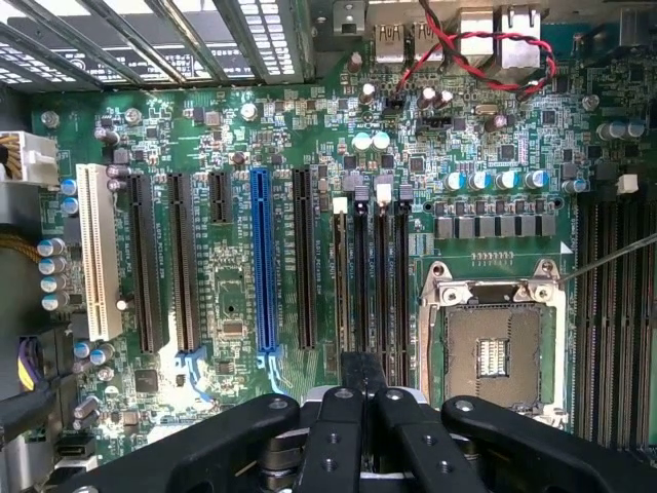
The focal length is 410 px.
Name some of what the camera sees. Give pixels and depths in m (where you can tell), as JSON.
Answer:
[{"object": "motherboard", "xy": [225, 298], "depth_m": 0.212}, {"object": "twisted red-and-black wire", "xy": [459, 59]}, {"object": "square silver processor socket", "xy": [493, 349], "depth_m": 0.211}]

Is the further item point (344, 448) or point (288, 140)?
point (288, 140)

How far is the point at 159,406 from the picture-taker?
216 mm

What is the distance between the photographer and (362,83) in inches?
7.95

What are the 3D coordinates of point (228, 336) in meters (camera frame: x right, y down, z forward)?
(-0.052, 0.045, 0.213)

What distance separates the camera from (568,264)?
20.9cm

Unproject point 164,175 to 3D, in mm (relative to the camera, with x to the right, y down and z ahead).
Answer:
(-84, -39, 207)

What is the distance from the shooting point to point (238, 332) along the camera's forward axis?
21.3 centimetres

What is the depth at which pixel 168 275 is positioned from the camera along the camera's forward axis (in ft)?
0.690

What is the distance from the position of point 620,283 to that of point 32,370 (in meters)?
0.289

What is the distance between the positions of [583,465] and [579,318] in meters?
0.157

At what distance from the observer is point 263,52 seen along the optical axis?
0.164 metres

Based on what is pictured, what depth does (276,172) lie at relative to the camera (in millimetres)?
206

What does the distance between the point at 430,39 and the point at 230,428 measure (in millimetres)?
181

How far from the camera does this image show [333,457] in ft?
0.262

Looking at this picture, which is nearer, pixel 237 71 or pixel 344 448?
pixel 344 448

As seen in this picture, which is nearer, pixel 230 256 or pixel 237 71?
pixel 237 71

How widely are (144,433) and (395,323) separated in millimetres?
149
